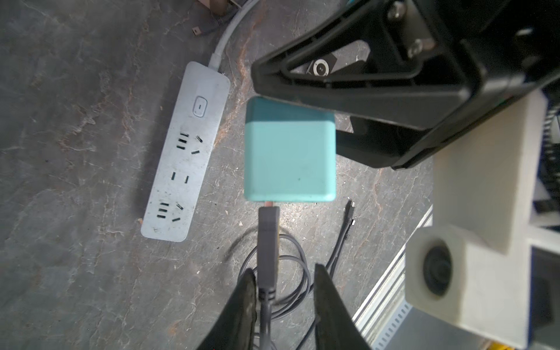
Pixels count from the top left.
With one ping from a sonar on the camera, would it pick up the echo off the teal charger before the one off the power strip? yes
If a divider were set up midway between the teal charger and the power strip, which compartment would the teal charger end up in, from the camera's view: left or right? right
In a pixel editor, which arrow, left or right, would you hold to drag a marker placed on the power strip over to the teal charger? right
If the two were slid sideways, each keeping its distance from the camera, until they overlapped in the picture, which of the teal charger or the power strip would be on top? the teal charger
